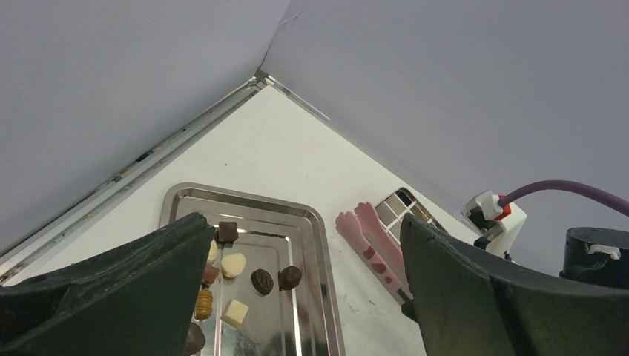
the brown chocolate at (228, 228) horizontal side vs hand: left
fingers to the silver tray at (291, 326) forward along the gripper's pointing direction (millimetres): 41
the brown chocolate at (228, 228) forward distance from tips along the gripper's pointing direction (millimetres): 154
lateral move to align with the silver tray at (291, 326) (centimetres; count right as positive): -2.4
